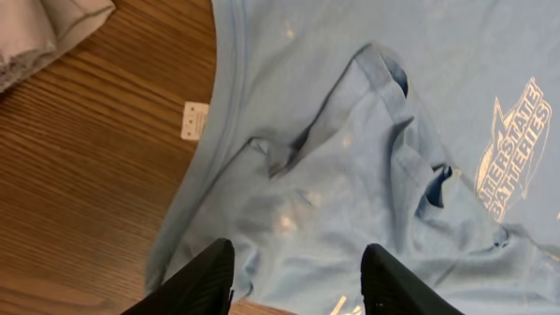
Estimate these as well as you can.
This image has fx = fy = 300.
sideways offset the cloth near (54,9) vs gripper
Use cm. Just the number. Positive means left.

14.3

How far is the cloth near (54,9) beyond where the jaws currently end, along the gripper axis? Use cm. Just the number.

12.2

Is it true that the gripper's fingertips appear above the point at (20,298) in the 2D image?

yes

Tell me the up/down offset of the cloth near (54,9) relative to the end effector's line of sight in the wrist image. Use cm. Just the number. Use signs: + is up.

6.7

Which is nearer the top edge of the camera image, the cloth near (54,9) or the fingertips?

the cloth near (54,9)

